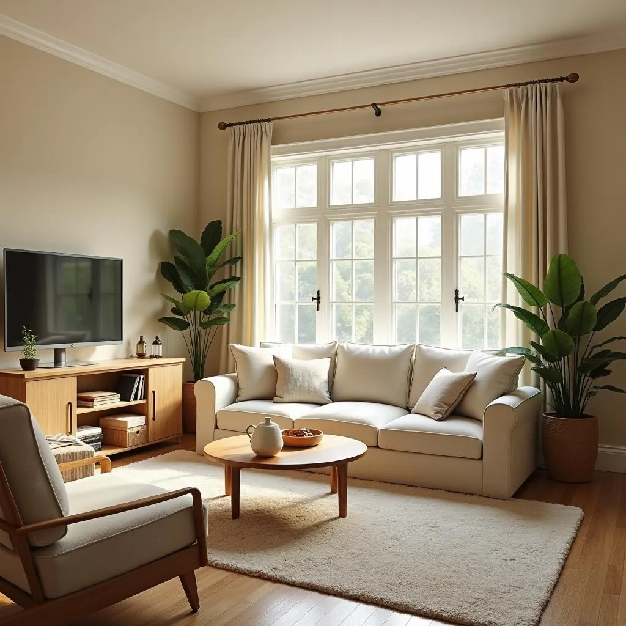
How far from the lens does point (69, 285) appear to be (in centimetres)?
466

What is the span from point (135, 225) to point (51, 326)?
131 cm

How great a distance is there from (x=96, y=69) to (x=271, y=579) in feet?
13.7

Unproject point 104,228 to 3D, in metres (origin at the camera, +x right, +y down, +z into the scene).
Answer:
(-1.71, -0.69, 5.15)

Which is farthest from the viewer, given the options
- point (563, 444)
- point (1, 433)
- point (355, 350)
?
point (355, 350)

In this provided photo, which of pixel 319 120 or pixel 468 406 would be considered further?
pixel 319 120

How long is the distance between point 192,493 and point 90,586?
0.47 metres

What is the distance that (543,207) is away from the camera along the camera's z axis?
464 centimetres

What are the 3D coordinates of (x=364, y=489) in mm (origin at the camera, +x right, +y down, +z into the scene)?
(325, 1125, 4004)

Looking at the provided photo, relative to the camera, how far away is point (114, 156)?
5242 millimetres

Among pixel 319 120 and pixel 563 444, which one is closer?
pixel 563 444

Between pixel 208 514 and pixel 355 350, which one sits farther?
pixel 355 350

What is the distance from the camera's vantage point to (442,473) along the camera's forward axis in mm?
3963

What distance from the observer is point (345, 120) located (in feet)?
18.0

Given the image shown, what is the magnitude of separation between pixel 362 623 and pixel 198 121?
509 cm

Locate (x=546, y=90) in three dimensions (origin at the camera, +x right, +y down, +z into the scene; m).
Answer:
(1.73, -1.65, 4.64)

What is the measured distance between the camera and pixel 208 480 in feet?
13.8

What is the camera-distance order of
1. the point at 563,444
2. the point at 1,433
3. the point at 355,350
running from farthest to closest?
the point at 355,350
the point at 563,444
the point at 1,433

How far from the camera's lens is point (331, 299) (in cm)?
562

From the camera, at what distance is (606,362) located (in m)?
4.12

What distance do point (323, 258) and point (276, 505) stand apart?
2579 mm

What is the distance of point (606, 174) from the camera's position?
14.9 feet

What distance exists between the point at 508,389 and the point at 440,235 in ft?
5.05
